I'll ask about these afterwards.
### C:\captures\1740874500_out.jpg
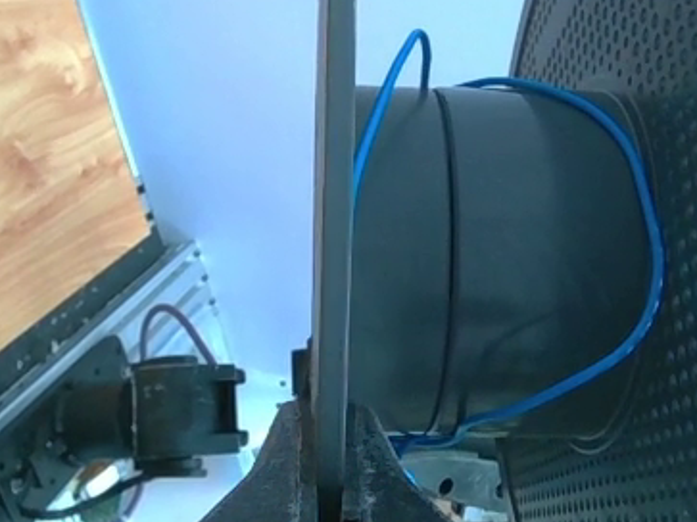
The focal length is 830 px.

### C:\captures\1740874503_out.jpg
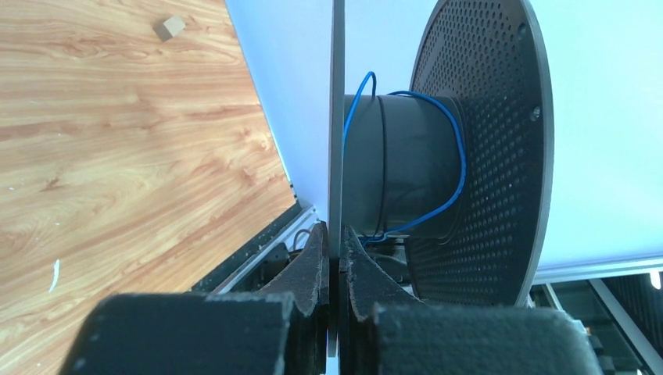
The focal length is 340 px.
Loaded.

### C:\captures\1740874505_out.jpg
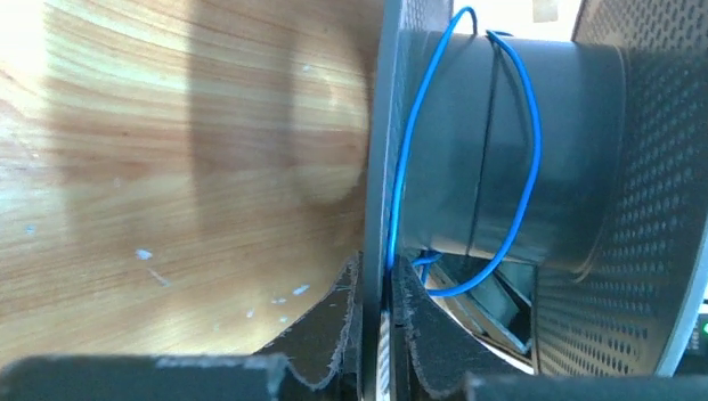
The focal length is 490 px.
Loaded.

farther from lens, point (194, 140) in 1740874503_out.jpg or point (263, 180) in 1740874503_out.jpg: point (263, 180) in 1740874503_out.jpg
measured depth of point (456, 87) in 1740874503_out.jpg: 0.207 m
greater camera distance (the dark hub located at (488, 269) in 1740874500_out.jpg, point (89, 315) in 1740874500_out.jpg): point (89, 315) in 1740874500_out.jpg
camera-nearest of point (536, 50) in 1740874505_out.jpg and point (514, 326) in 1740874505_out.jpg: point (536, 50) in 1740874505_out.jpg
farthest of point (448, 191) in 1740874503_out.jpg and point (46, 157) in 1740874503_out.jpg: point (46, 157) in 1740874503_out.jpg
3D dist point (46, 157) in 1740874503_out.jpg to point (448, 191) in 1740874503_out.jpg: 0.432 m
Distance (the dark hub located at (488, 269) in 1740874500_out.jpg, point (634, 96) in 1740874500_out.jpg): 0.046 m
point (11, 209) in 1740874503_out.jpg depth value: 0.338 m
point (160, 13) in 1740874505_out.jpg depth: 0.132 m
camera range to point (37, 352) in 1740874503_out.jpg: 0.332 m
